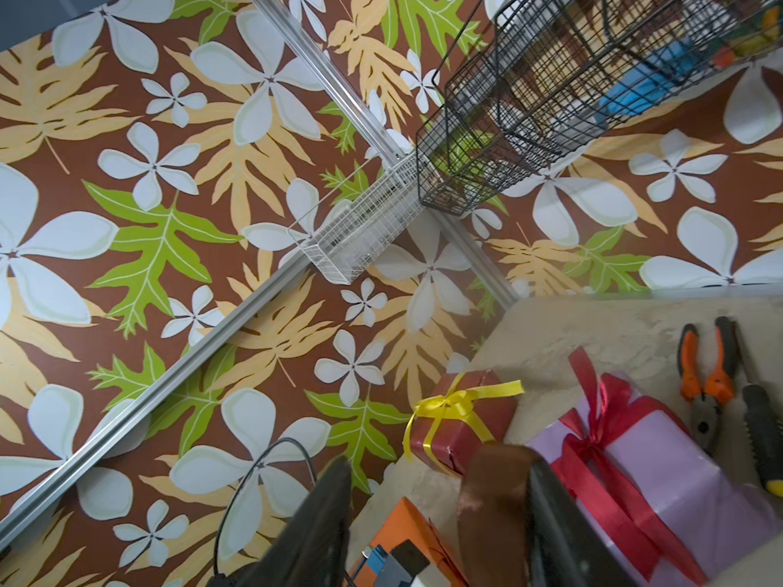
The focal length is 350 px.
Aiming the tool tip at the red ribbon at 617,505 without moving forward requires 13.5 centimeters to the right and 17.1 centimeters down.
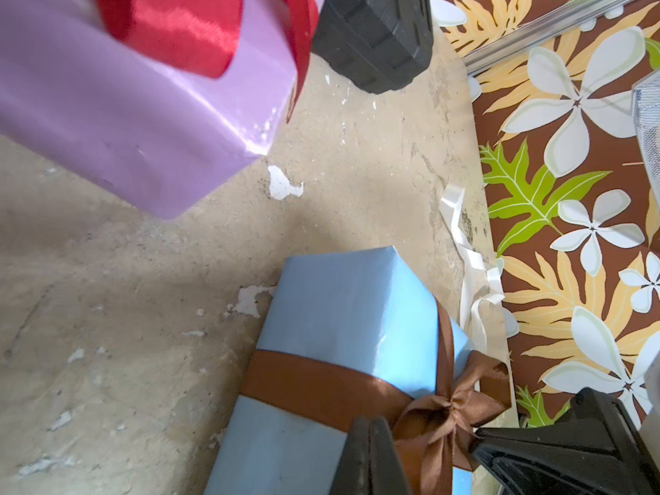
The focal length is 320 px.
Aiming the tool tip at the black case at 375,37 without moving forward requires 0.3 centimeters to the right and 11.4 centimeters up.
